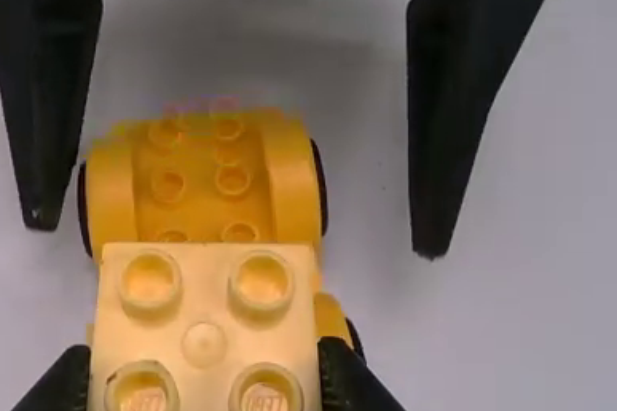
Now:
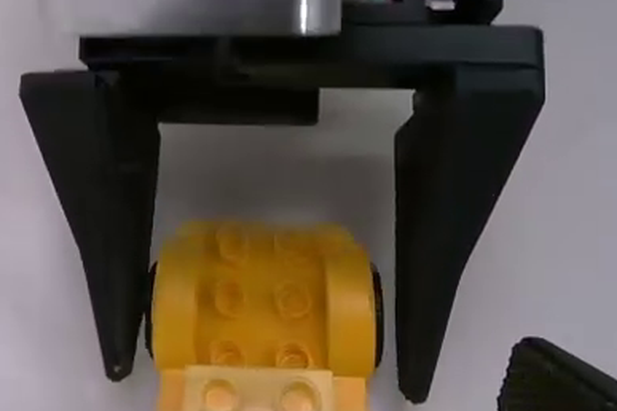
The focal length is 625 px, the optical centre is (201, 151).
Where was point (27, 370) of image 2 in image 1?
out of view
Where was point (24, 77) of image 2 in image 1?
moved
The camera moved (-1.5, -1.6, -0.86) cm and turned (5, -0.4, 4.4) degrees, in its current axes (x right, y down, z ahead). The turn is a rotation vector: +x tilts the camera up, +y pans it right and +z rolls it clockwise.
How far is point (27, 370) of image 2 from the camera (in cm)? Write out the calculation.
In image 1: out of view, so can't triangulate
Depth by eye ≈ 18.1 cm
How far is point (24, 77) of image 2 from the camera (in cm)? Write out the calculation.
In image 1: it moved, so can't triangulate
Depth by eye ≈ 14.5 cm
